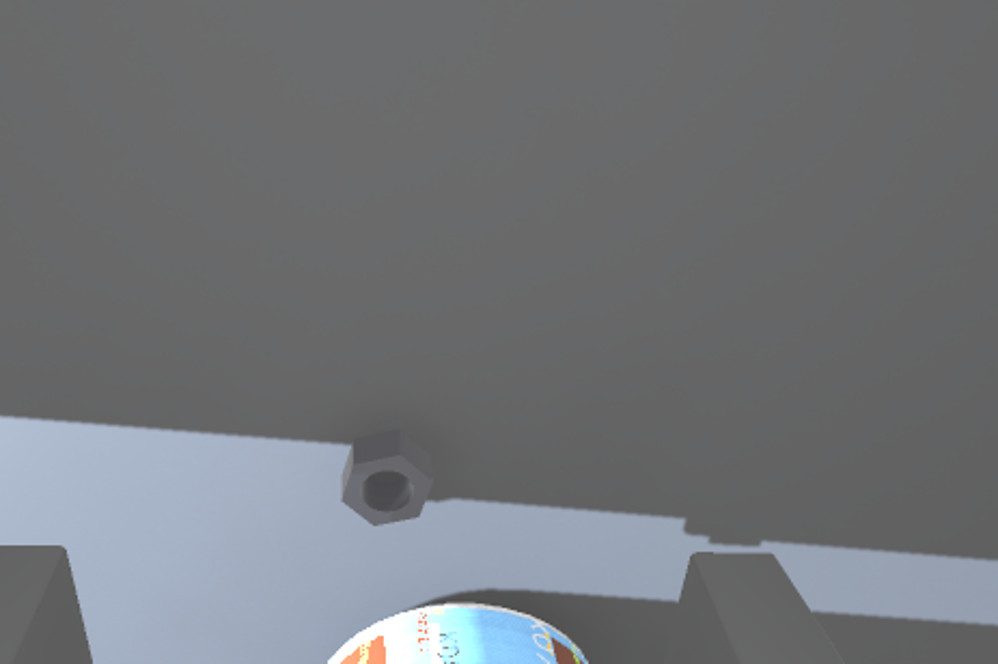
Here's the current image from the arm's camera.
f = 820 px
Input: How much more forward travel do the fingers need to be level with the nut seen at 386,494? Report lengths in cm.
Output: The nut seen at 386,494 is 3.4cm ahead.
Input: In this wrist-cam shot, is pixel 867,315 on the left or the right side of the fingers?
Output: For pixel 867,315, it's right.
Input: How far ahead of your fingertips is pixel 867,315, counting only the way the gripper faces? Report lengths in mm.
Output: 39mm from the fingertips.
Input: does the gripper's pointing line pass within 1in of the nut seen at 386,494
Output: yes
